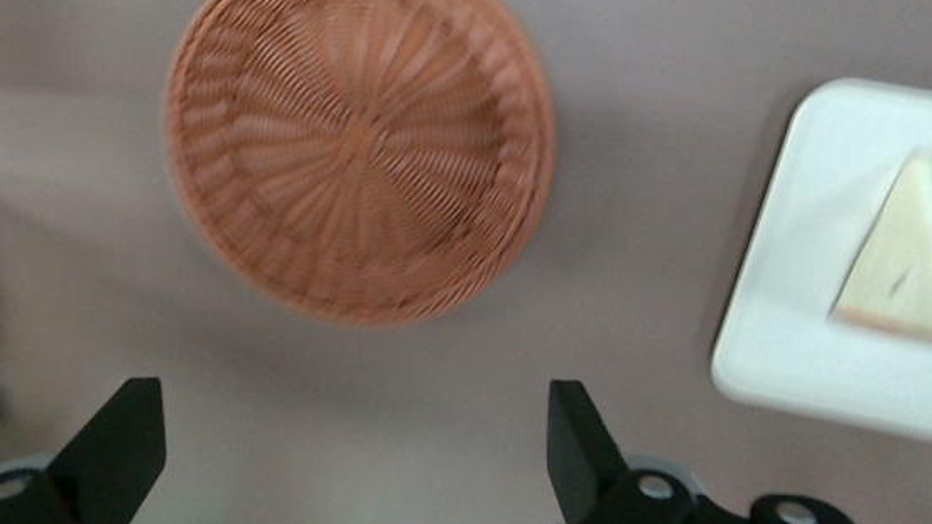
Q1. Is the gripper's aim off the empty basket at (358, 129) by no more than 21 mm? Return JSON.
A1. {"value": false}

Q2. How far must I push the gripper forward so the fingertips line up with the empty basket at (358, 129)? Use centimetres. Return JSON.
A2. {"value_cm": 37.1}

